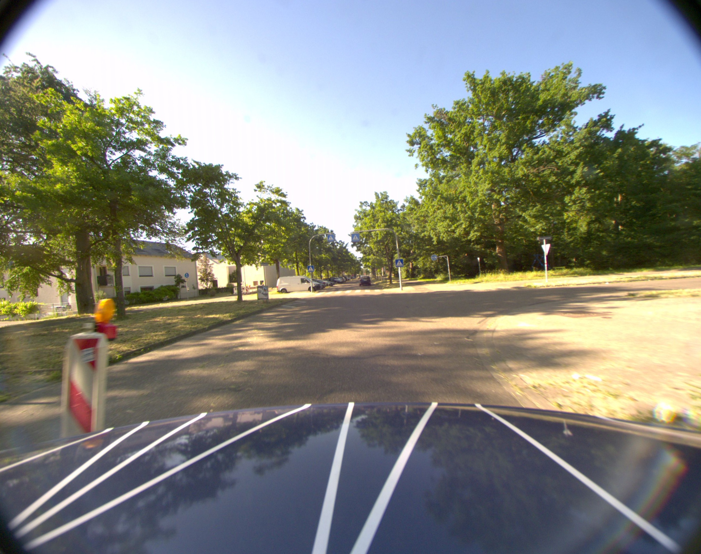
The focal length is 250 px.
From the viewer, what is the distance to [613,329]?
558 centimetres

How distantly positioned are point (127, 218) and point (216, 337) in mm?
9885

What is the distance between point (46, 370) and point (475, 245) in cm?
3427

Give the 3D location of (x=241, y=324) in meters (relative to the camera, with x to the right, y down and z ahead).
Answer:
(-4.61, 1.85, 10.24)

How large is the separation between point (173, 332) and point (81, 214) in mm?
8608

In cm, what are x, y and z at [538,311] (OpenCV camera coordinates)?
(663, 113, 876)

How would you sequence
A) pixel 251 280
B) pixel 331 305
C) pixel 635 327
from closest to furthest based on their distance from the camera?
pixel 635 327
pixel 331 305
pixel 251 280

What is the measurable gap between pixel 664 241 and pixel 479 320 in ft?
91.0

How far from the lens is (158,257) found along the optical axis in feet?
122

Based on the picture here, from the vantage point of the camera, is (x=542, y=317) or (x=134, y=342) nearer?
(x=134, y=342)

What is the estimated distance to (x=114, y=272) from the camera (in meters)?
11.8

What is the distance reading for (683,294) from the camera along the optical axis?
913 centimetres

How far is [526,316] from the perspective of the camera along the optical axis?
796cm

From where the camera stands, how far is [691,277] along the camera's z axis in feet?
48.9

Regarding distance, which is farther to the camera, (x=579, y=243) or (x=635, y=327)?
(x=579, y=243)

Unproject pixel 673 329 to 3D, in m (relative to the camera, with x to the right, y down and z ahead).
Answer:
(6.80, 1.06, 5.21)

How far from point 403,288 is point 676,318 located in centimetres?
2019

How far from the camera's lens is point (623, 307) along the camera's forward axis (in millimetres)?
8032

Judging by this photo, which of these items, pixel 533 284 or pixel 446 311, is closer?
pixel 446 311

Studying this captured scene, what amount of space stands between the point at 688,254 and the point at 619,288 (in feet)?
54.6

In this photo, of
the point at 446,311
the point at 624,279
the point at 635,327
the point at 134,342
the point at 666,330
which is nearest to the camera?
the point at 666,330

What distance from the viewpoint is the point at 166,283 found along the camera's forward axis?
38.0 m

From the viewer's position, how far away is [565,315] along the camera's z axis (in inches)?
302
